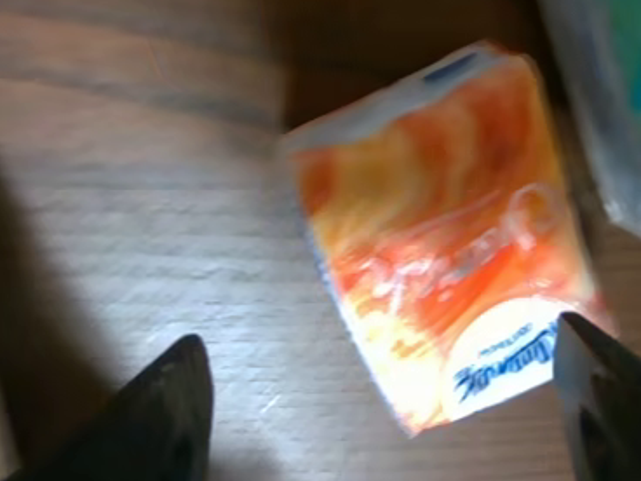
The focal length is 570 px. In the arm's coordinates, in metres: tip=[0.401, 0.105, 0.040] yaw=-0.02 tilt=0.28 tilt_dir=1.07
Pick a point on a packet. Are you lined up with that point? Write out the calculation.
Packet: pixel (429, 171)
Where the gripper would land: (355, 340)
Offset right in the image ≈ 0.013 m
Offset up in the image ≈ 0.032 m
Image right, in the arm's axes = (cos(yaw), sin(yaw)) = (cos(-0.02), sin(-0.02)) = (1.000, -0.020)
Image up, in the arm's axes = (-sin(yaw), cos(yaw)) = (0.020, 1.000)
Move = offset right × image right + offset up × image up = 0.013 × (1.000, -0.020) + 0.032 × (0.020, 1.000) = (0.014, 0.032) m
Goal = tip + move = (0.401, 0.105) + (0.014, 0.032) = (0.415, 0.137) m
Length of the move = √(0.014² + 0.032²) = 0.035 m
Lined up (within 0.02 m)? 0.035 ≥ 0.02, so no
